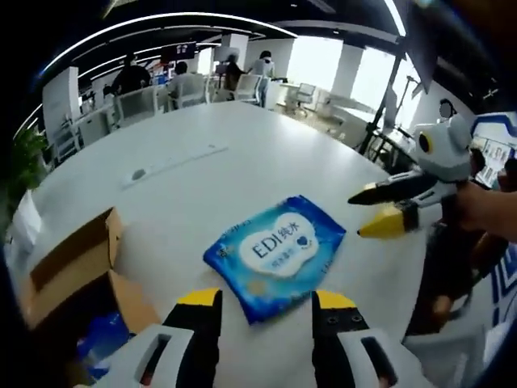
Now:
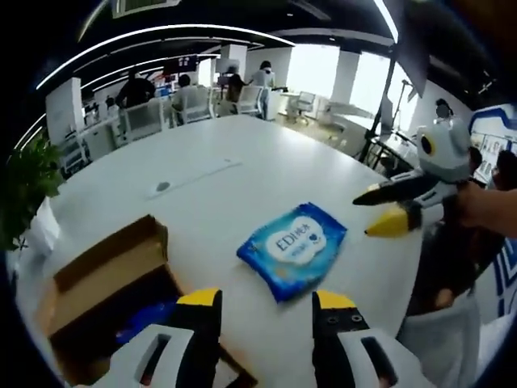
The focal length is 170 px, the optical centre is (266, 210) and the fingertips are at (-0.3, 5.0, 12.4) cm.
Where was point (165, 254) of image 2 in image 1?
[110, 259]
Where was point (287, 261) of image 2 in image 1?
[266, 272]
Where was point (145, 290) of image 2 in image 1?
[93, 299]
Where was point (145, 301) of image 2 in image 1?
[94, 311]
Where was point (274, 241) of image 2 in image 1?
[250, 245]
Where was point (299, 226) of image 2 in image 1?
[284, 226]
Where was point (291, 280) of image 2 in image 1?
[268, 297]
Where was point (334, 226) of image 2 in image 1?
[330, 226]
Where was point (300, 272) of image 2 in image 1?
[283, 286]
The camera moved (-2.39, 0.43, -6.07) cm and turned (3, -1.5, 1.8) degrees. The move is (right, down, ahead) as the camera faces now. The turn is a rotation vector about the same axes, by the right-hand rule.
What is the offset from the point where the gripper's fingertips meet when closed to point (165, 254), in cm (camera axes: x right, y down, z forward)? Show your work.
Match in image 1: (110, 259)
Lens distortion: too large to triangulate
Estimated depth ≈ 16.3 cm
Right of the camera ≈ -11.5 cm
Down from the camera ≈ 5.0 cm
Offset = (right, down, depth) − fingertips = (-11.5, 5.0, 16.3) − (-0.3, 5.0, 12.4) = (-11.2, 0.0, 3.9) cm
Would closing now pinch that exact spot? no
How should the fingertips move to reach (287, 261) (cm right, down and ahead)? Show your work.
Match in image 1: (266, 272)
Lens distortion: small
Corrected for the turn = (266, 272) rotated by (-3, 1.5, -1.8) degrees = (273, 282)
Shift in y = 282 − 261 = 21 px
Pixels from centre = 282 − 210 = 72 px
Depth = (focal length × move down − pixels from centre × move ahead) / shift = (170 × 0.43 − 72 × (-6.07)) / 21 = (73.1 − (-437.04)) / 21 = 510.14 / 21 = 24.3 cm
Right of the camera ≈ 3.1 cm
Down from the camera ≈ 7.6 cm
Offset = (right, down, depth) − fingertips = (3.1, 7.6, 24.3) − (-0.3, 5.0, 12.4) = (3.4, 2.6, 11.9) cm
Would closing now pinch that exact spot? no
